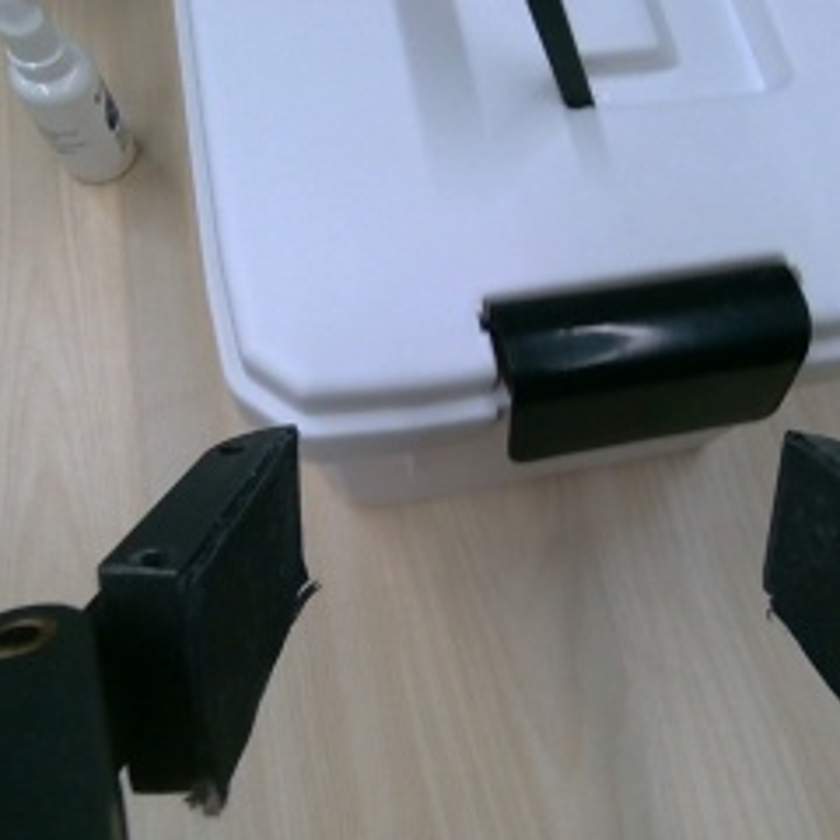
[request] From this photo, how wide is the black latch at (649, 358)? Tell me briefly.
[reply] 0.035m wide.
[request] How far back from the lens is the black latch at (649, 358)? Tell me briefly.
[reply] 0.154m.
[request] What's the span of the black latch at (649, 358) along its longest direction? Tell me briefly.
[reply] 0.065m end to end.
